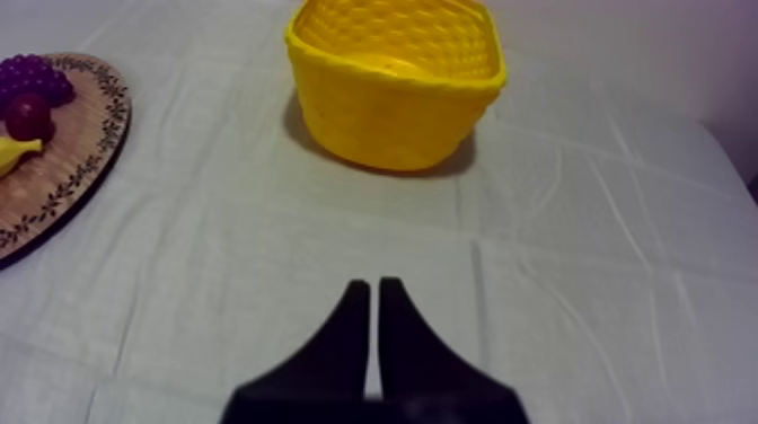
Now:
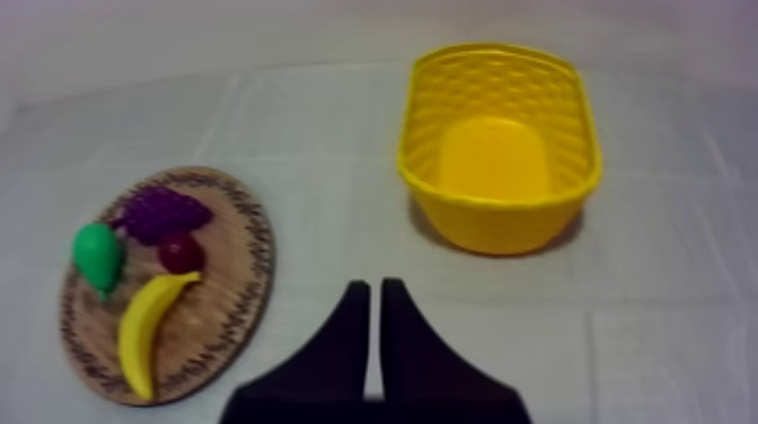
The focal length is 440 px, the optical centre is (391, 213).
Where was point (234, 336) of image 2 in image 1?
[57, 208]
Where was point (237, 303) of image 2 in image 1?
[71, 175]
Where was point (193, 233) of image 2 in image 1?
[50, 111]
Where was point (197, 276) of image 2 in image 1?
[39, 146]
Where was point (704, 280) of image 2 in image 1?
[609, 239]
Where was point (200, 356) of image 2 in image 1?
[13, 228]
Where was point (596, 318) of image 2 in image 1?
[487, 251]
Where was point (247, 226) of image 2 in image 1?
[108, 105]
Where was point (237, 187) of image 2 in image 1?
[109, 72]
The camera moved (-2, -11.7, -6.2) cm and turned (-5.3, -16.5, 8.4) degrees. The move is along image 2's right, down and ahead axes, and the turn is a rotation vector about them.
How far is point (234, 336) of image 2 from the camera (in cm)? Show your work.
Match in image 1: (57, 208)
Lens distortion: too large to triangulate
Depth ~ 38.7 cm
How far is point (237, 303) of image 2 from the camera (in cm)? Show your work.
Match in image 1: (71, 175)
Lens distortion: too large to triangulate
Depth ~ 40.8 cm
